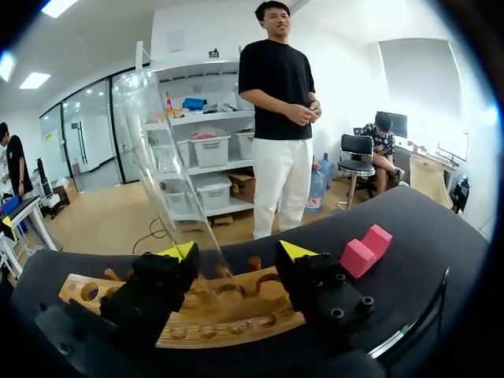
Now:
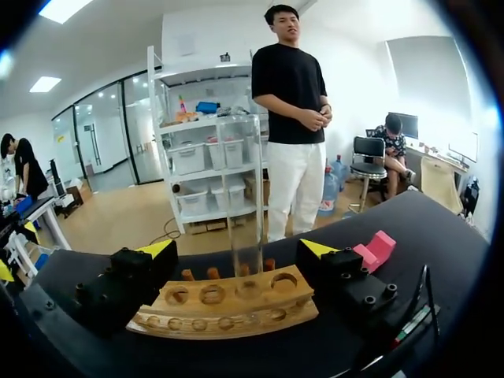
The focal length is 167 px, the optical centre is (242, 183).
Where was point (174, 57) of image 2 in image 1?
[163, 53]
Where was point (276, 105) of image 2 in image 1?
[263, 100]
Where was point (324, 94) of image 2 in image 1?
[313, 91]
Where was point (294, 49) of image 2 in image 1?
[283, 45]
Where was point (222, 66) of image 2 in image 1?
[210, 62]
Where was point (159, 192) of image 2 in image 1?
[144, 191]
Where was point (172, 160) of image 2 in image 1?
[158, 157]
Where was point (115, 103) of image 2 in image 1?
[102, 101]
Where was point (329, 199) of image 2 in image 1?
[316, 197]
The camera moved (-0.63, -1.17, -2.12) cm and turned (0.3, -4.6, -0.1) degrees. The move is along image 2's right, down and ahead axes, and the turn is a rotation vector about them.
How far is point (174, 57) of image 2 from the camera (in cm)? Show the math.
In image 1: (163, 53)
Lens distortion: too large to triangulate
Estimated depth ≈ 130.1 cm
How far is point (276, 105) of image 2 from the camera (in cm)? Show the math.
In image 1: (263, 100)
Lens distortion: too large to triangulate
Estimated depth ≈ 73.1 cm
